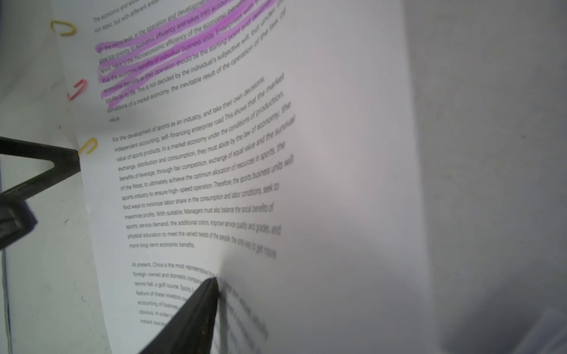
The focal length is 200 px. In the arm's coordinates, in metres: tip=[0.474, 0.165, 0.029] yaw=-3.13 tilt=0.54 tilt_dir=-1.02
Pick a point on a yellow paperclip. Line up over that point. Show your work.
Yellow paperclip: at (56, 21)
Where the gripper would land: (283, 277)
Gap right in the picture ≈ -0.178 m
Gap up in the picture ≈ 0.159 m
Picture right, in the arm's axes = (cos(yaw), sin(yaw)) = (cos(-3.13), sin(-3.13)) = (-1.000, -0.012)
Picture up, in the arm's axes = (-sin(yaw), cos(yaw)) = (0.012, -1.000)
Move = gap right × picture right + gap up × picture up = -0.178 × (-1.000, -0.012) + 0.159 × (0.012, -1.000) = (0.180, -0.157) m
Goal = tip + move = (0.474, 0.165) + (0.180, -0.157) = (0.654, 0.008) m
Distance to move = √(0.180² + (-0.157)²) = 0.239 m
Lined up to begin with (within 0.02 m)? 0.239 ≥ 0.02, so no
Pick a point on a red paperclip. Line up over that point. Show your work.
Red paperclip: at (81, 81)
Where the gripper would land: (283, 277)
Gap right in the picture ≈ -0.154 m
Gap up in the picture ≈ 0.114 m
Picture right, in the arm's axes = (cos(yaw), sin(yaw)) = (cos(-3.13), sin(-3.13)) = (-1.000, -0.012)
Picture up, in the arm's axes = (-sin(yaw), cos(yaw)) = (0.012, -1.000)
Move = gap right × picture right + gap up × picture up = -0.154 × (-1.000, -0.012) + 0.114 × (0.012, -1.000) = (0.155, -0.112) m
Goal = tip + move = (0.474, 0.165) + (0.155, -0.112) = (0.629, 0.053) m
Distance to move = √(0.155² + (-0.112)²) = 0.191 m
Lined up to begin with (within 0.02 m)? 0.191 ≥ 0.02, so no
